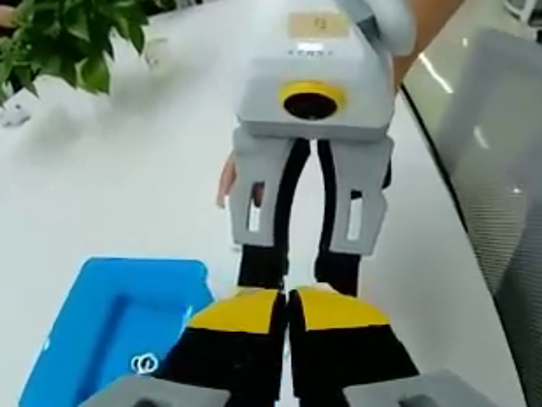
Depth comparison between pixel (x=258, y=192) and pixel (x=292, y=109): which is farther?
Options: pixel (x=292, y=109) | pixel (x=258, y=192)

pixel (x=258, y=192)

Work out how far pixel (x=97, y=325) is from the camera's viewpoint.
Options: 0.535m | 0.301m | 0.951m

0.301m

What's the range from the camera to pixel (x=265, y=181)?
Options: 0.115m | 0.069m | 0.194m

0.194m

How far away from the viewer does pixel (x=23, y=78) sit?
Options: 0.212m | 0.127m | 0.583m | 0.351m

0.583m

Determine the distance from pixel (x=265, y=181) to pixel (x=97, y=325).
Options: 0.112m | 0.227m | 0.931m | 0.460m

0.227m

